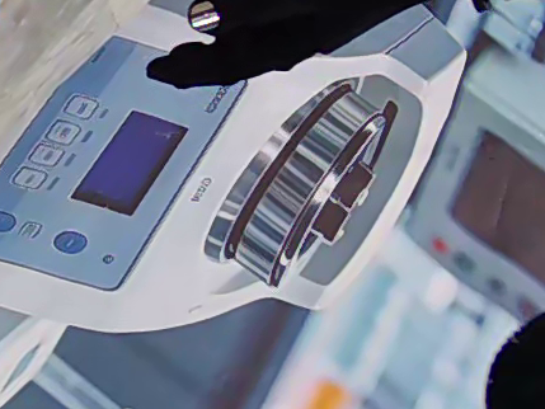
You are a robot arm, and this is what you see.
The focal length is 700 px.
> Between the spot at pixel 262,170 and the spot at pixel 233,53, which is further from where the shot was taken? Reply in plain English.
The spot at pixel 262,170 is deeper.
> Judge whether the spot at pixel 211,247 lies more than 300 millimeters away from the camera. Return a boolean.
true
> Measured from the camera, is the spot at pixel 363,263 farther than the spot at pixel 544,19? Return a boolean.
false
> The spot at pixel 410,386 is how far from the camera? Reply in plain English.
Maybe 751 millimeters.
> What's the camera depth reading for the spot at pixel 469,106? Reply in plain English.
Its depth is about 989 millimeters.
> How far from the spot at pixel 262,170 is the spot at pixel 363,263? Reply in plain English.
About 149 millimeters.
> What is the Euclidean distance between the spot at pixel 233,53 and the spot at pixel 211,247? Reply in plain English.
Around 296 millimeters, point to point.
